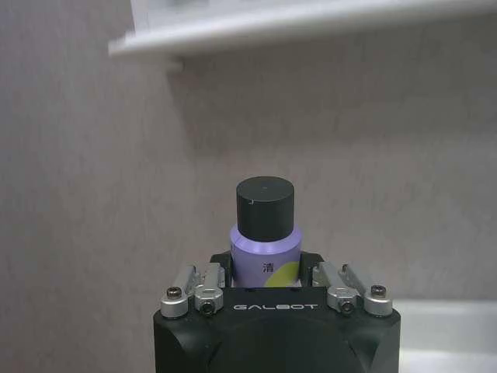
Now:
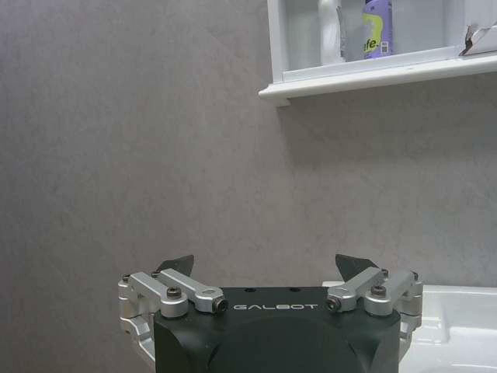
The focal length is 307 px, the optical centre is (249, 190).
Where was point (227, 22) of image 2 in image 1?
out of view
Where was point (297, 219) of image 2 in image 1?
[204, 221]
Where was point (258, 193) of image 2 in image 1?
[152, 189]
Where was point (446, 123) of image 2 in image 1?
[389, 90]
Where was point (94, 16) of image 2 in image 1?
out of view
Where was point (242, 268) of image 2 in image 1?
[143, 282]
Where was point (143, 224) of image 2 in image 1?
[17, 230]
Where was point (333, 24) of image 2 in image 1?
out of view
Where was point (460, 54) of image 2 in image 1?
out of view
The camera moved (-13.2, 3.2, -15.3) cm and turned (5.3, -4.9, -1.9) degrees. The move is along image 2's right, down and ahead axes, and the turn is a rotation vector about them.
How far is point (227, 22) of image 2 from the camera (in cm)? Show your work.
Match in image 1: out of view, so can't triangulate
Estimated depth ≈ 62.3 cm
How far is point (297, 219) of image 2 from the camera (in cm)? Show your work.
Match in image 1: (204, 221)
Lens distortion: small
With the camera's turn undone = (204, 221) rotated by (-5.3, 4.9, 1.9) degrees = (229, 249)
Parallax in x = 229 − 297 = -68 px
Pixels from centre = 229 − 249 = -20 px
Depth = (focal length × move right − pixels from centre × move ahead) / parallax = (307 × (-13.2) − (-20) × (-15.3)) / (-68) = (-4052.4 − 306) / (-68) = -4358.4 / (-68) = 64.1 cm
